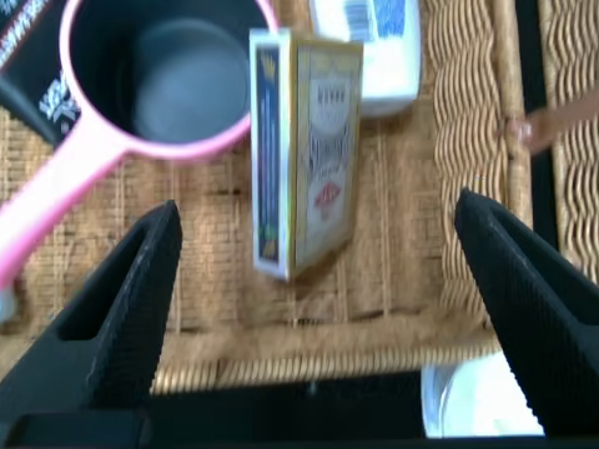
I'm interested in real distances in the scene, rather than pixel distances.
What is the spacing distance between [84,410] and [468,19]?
237mm

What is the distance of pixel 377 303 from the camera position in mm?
233

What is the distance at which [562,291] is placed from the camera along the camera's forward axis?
0.089 metres

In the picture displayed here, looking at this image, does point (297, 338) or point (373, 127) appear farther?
point (373, 127)

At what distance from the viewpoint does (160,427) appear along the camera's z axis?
0.212m

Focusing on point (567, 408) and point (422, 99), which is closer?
point (567, 408)

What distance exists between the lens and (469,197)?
0.114 m

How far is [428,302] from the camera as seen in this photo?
0.776ft

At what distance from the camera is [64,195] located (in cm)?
15.2

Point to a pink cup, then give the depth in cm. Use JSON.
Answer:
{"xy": [164, 75], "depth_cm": 18.7}

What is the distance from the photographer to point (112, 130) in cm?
15.7

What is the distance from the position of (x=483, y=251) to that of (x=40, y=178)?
0.514ft

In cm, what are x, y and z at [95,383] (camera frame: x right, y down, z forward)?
(-3.4, 2.7, 6.7)

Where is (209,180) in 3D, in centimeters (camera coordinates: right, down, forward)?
(-5.0, -2.4, 22.1)

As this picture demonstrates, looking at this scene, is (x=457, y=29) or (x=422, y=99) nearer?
(x=457, y=29)

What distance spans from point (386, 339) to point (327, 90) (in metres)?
0.112

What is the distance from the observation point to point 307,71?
5.90 inches

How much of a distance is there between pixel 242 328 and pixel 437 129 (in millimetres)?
161
